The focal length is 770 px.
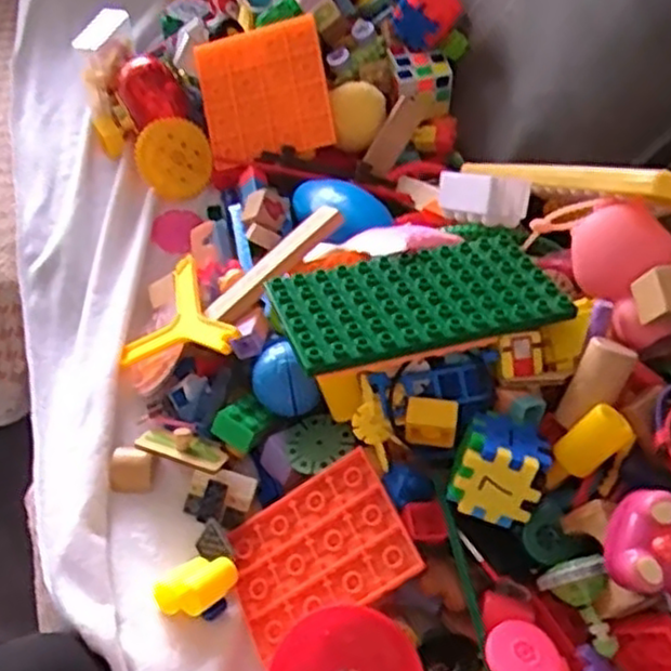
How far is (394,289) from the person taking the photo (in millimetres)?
525

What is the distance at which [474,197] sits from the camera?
0.599 metres

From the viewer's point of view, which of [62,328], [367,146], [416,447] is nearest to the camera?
[416,447]

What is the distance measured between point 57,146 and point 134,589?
501mm

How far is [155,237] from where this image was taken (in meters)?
0.740

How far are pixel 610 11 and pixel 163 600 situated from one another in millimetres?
603

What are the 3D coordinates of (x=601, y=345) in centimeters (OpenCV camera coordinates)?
(16.6, 0.7, 49.5)

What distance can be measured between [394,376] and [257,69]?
0.403 metres

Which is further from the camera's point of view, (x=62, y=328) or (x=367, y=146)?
(x=367, y=146)

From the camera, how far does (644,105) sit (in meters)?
0.654

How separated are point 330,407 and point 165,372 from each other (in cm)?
13.9

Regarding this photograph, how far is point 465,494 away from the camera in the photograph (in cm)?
48.4

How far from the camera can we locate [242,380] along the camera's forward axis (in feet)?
2.034

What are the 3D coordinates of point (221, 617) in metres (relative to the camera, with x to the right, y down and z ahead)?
(-0.078, 0.191, 0.519)

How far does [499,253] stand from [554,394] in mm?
108

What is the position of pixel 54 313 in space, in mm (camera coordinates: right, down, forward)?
(-259, -20, 700)

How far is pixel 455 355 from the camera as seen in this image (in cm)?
52.7

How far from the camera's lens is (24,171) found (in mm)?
792

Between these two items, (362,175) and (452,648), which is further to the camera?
(362,175)

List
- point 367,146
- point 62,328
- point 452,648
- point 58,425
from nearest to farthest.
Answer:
point 452,648, point 58,425, point 62,328, point 367,146

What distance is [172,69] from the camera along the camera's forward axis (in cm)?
79.9

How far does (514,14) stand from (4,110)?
22.35 inches
